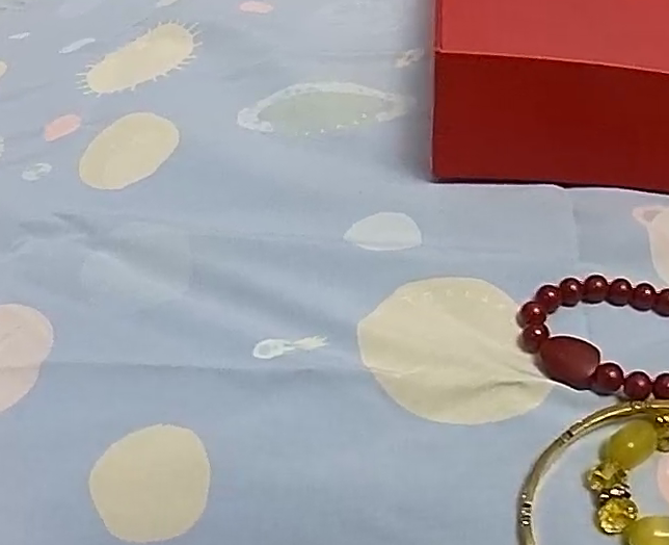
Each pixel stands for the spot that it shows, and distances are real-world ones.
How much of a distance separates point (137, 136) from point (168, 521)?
17.5 centimetres

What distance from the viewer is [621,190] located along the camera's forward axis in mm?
207

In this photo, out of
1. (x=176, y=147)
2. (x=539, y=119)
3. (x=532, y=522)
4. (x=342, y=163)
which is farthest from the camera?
(x=176, y=147)

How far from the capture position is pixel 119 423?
0.545ft

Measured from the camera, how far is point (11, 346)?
0.630 feet

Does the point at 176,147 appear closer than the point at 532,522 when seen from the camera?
No

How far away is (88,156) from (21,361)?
0.106 meters

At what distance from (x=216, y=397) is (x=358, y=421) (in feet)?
0.130

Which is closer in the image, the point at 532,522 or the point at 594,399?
the point at 532,522

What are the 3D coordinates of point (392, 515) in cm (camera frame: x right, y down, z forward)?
(1.2, 5.5, 13.8)

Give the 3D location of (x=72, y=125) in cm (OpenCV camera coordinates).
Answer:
(-12.6, -7.3, 28.3)

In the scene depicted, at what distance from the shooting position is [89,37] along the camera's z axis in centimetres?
36.0

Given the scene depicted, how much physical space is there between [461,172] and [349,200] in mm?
39

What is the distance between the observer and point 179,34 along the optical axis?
0.334 meters

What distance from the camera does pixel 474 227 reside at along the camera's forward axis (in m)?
0.202

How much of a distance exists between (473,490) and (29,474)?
0.395 feet

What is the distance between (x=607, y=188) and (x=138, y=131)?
0.192 metres

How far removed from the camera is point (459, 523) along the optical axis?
135 mm

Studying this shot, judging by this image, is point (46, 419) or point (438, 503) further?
point (46, 419)

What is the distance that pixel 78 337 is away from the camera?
19.0cm

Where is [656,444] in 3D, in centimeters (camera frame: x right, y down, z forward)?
(8.0, 4.2, 14.1)

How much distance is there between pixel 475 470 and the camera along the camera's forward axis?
0.143m

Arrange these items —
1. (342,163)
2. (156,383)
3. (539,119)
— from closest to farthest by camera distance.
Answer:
(156,383), (539,119), (342,163)
